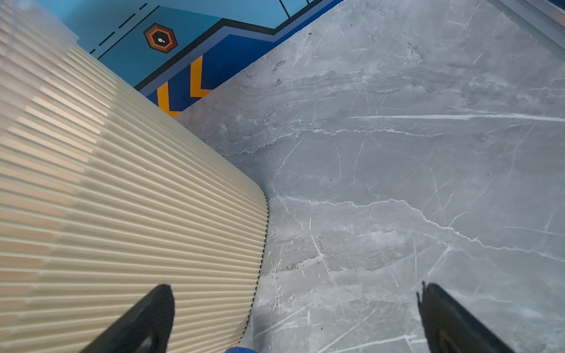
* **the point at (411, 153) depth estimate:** 252mm.
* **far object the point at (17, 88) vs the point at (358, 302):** The point at (358, 302).
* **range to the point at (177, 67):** 439mm.
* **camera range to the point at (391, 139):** 267mm.
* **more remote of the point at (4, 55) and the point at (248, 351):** The point at (248, 351).
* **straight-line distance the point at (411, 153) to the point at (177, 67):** 400mm.
